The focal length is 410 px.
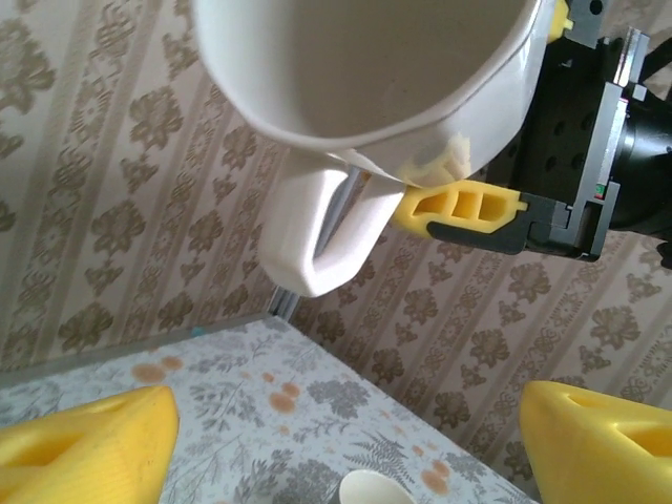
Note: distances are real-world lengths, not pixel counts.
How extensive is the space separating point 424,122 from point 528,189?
0.447 feet

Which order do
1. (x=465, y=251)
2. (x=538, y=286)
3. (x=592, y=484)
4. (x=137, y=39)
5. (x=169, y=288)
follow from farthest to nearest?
1. (x=465, y=251)
2. (x=538, y=286)
3. (x=169, y=288)
4. (x=137, y=39)
5. (x=592, y=484)

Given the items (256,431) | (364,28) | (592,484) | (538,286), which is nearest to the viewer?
(592,484)

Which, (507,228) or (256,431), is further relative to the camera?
(256,431)

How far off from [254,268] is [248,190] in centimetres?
17.6

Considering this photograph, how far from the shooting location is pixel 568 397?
8.0cm

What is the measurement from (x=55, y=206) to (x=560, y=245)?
0.440 m

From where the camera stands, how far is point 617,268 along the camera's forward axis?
62.8 centimetres

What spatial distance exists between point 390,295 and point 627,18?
0.590 m

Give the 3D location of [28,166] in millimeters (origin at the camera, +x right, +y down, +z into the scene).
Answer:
(-279, -77, 363)

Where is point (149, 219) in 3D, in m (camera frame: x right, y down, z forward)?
(-0.235, -0.040, 0.504)

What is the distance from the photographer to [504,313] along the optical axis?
27.58 inches

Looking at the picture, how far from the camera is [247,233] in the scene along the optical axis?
26.99 inches

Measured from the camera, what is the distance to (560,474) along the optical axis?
0.256ft

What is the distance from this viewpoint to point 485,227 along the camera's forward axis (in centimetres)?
16.4

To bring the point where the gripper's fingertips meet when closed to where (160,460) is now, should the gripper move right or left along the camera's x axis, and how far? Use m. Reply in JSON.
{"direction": "left", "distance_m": 0.040}

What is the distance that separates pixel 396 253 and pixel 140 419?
72.4 cm

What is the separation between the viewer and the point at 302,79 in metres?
0.125

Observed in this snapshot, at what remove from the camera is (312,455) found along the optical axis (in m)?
0.506

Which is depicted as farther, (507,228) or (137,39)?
(137,39)

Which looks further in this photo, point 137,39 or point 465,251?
point 465,251

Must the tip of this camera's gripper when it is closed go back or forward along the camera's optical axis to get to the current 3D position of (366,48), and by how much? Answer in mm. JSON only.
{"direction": "forward", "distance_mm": 39}

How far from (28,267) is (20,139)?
132mm

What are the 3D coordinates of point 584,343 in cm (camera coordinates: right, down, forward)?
(39.1, 14.6, 64.7)

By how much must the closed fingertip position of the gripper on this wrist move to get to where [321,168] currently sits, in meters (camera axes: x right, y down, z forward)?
(-0.006, -0.054, 0.004)

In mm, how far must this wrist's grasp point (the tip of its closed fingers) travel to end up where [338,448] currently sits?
499

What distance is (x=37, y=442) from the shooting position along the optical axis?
2.80 inches
